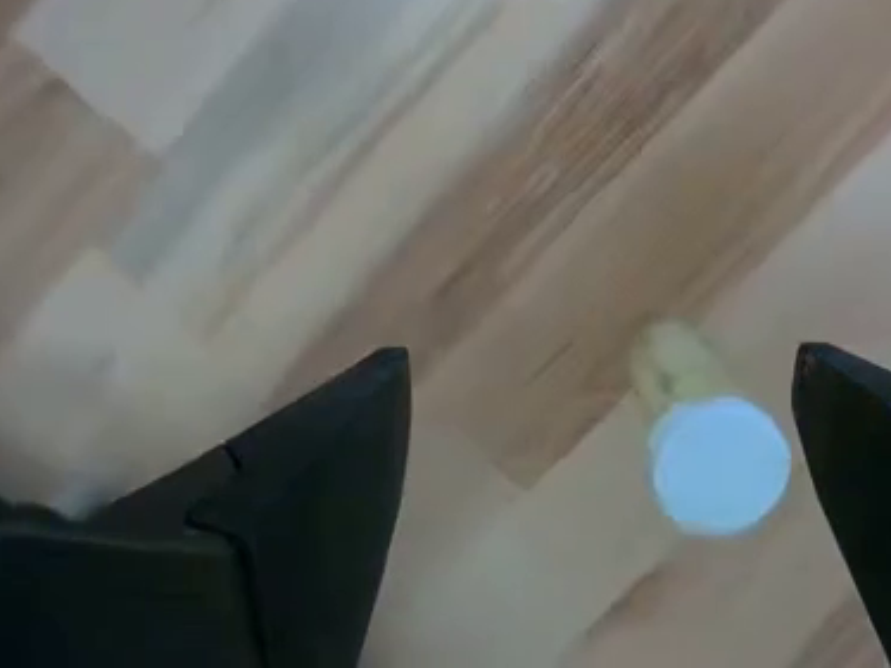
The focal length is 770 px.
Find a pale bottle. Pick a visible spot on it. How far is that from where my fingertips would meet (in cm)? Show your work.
Where the fingertips would meet: pixel (604, 382), depth: about 11.0 cm
Pale bottle: pixel (711, 436), depth: about 14.8 cm
Forward = object depth - fingertip depth = 14.8 - 11.0 = 3.8 cm
Right of the fingertips: about 2.4 cm
Down from the fingertips: about 1.7 cm
Distance = sqrt(forward^2 + right^2 + down^2) = sqrt(3.8^2 + 2.4^2 + 1.7^2) = 4.8 cm
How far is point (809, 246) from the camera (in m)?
0.20
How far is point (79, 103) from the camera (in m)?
0.18
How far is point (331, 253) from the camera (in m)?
0.20
